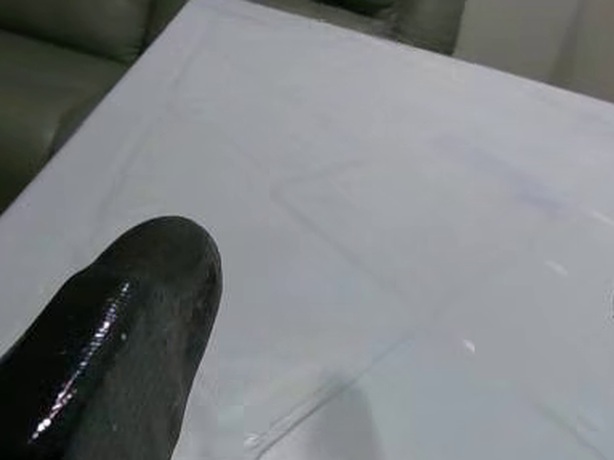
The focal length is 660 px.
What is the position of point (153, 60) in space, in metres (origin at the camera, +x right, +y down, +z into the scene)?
(-0.107, -0.121, 0.468)

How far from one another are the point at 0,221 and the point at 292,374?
124mm

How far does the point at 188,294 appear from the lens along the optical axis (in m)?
0.088

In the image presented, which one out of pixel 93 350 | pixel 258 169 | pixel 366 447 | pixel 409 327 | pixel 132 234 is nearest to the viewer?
pixel 93 350

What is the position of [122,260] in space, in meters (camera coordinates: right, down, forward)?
(-0.022, 0.004, 0.083)

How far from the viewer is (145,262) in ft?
0.274

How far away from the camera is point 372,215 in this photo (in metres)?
0.337

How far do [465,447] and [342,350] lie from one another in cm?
5.4

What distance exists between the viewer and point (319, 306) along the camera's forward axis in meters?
0.253

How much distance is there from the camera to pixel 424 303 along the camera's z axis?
27.4cm

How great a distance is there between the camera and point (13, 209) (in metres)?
0.261

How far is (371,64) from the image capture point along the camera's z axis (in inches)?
25.17

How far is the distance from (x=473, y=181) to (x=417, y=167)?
0.131 ft

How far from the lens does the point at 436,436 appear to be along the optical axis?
207 mm

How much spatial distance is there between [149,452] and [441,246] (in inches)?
10.31

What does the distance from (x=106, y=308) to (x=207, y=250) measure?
0.089 feet

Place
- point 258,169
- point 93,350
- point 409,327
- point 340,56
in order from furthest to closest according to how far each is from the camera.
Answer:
point 340,56
point 258,169
point 409,327
point 93,350

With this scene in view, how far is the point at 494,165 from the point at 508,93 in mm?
275

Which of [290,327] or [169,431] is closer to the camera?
[169,431]

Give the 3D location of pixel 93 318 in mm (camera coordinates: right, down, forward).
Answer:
(-22, 9, 72)

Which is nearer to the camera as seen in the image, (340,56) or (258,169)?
(258,169)

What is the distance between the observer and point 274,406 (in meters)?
0.201

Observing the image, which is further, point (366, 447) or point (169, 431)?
point (366, 447)
